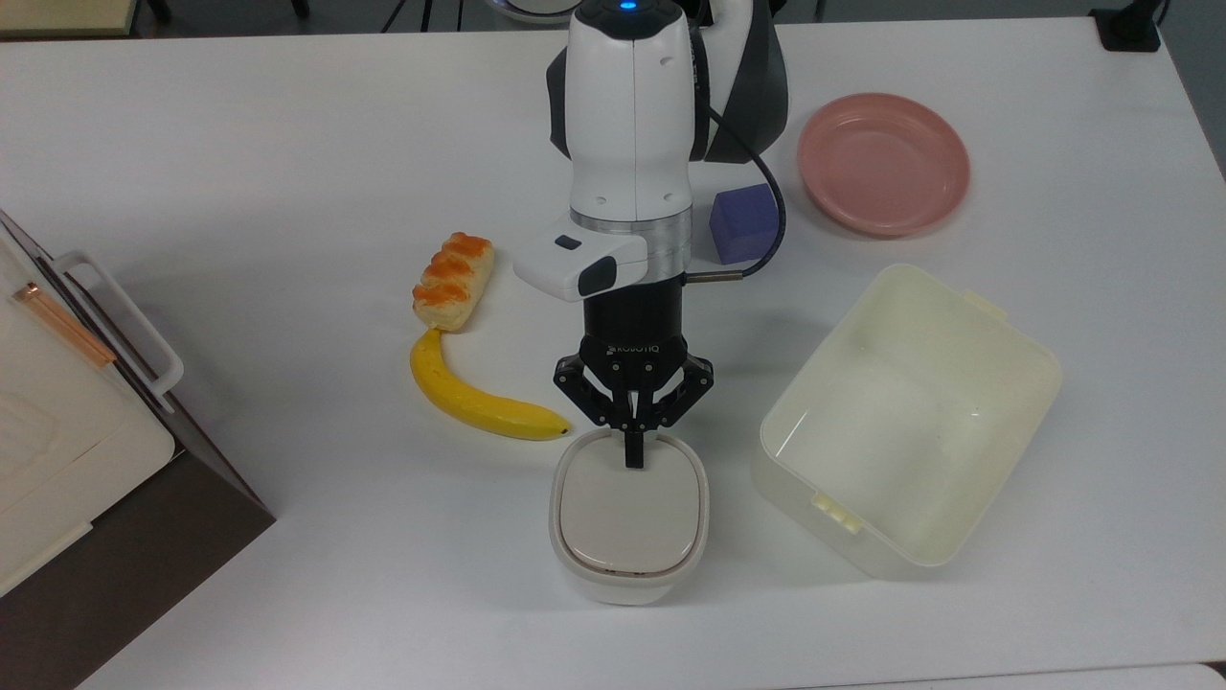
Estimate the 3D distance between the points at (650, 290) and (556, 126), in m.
0.14
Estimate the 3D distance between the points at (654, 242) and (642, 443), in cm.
19.3
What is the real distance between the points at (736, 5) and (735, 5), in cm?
0.1
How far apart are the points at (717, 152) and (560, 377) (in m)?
0.21
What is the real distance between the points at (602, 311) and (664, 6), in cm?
21.0
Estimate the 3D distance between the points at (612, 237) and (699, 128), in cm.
12.4
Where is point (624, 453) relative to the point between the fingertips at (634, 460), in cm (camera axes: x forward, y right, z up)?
-1.1, -0.9, 0.7
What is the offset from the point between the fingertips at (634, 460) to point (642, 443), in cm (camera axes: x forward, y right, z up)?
-1.7, 0.6, 1.7
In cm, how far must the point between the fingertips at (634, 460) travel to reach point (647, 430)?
4.2
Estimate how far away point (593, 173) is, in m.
0.57
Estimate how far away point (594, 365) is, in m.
0.67
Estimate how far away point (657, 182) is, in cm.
56.7
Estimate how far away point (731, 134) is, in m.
0.64
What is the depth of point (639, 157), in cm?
55.2
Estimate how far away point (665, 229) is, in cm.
58.1
